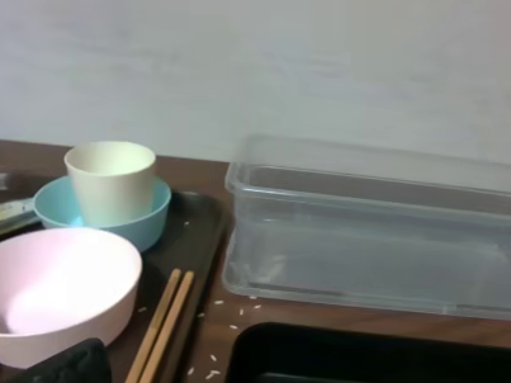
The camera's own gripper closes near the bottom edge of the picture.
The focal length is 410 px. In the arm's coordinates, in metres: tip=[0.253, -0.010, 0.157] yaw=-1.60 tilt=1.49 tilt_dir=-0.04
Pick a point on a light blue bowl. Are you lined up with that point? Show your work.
Light blue bowl: at (55, 204)
Spot straight below the gripper: below the image
Offset right in the image ≈ -0.228 m
Offset up in the image ≈ 0.276 m
Image right, in the arm's axes = (cos(yaw), sin(yaw)) = (cos(-1.60), sin(-1.60)) = (-0.029, -1.000)
Image up, in the arm's axes = (-sin(yaw), cos(yaw)) = (1.000, -0.029)
Move = offset right × image right + offset up × image up = -0.228 × (-0.029, -1.000) + 0.276 × (1.000, -0.029) = (0.283, 0.220) m
New position = tip + move = (0.253, -0.010) + (0.283, 0.220) = (0.536, 0.210) m
Length of the move = √(0.283² + 0.220²) = 0.358 m
Lined up (within 0.02 m)? 0.358 ≥ 0.02, so no
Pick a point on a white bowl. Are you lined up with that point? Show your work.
White bowl: at (41, 296)
Spot straight below the gripper: below the image
Offset right in the image ≈ -0.195 m
Offset up in the image ≈ 0.182 m
Image right, in the arm's axes = (cos(yaw), sin(yaw)) = (cos(-1.60), sin(-1.60)) = (-0.029, -1.000)
Image up, in the arm's axes = (-sin(yaw), cos(yaw)) = (1.000, -0.029)
Move = offset right × image right + offset up × image up = -0.195 × (-0.029, -1.000) + 0.182 × (1.000, -0.029) = (0.188, 0.190) m
New position = tip + move = (0.253, -0.010) + (0.188, 0.190) = (0.441, 0.180) m
Length of the move = √(0.188² + 0.190²) = 0.267 m
Lined up (within 0.02 m)? 0.267 ≥ 0.02, so no
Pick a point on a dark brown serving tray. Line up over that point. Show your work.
Dark brown serving tray: at (185, 249)
Spot straight below the gripper: below the image
Offset right in the image ≈ -0.110 m
Offset up in the image ≈ 0.277 m
Image right, in the arm's axes = (cos(yaw), sin(yaw)) = (cos(-1.60), sin(-1.60)) = (-0.029, -1.000)
Image up, in the arm's axes = (-sin(yaw), cos(yaw)) = (1.000, -0.029)
Move = offset right × image right + offset up × image up = -0.110 × (-0.029, -1.000) + 0.277 × (1.000, -0.029) = (0.280, 0.102) m
New position = tip + move = (0.253, -0.010) + (0.280, 0.102) = (0.533, 0.092) m
Length of the move = √(0.280² + 0.102²) = 0.298 m
Lined up before the move (within 0.02 m)? 0.298 ≥ 0.02, so no
